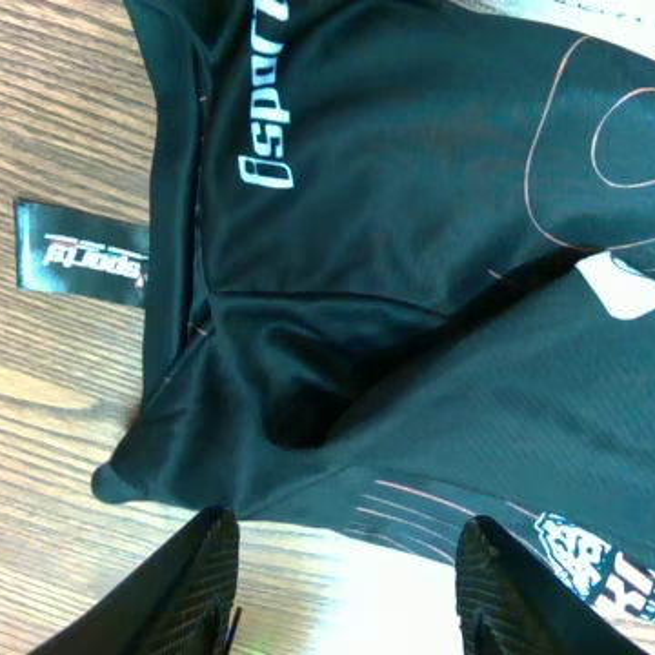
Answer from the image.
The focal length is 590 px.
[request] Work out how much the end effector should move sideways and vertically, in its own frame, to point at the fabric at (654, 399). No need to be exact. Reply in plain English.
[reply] You'd move 9 cm right and 2 cm down.
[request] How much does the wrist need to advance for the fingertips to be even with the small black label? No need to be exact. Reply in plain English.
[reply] Still 11 cm.
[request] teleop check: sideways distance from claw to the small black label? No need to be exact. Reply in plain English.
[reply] Maybe 9 cm left.
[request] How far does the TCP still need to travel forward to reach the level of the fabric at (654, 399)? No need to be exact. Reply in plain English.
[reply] Around 8 cm forward.
